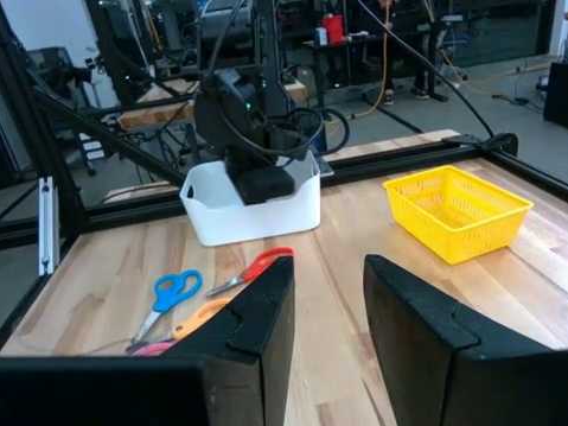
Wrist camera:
Moving sideways at a steady speed, the scissors near (171, 291) would exit the picture slowest by heading which way, left or right?

right

If a tag for the gripper must sit beside it facing the scissors near (171, 291), should it go on the gripper's left or right side?

left

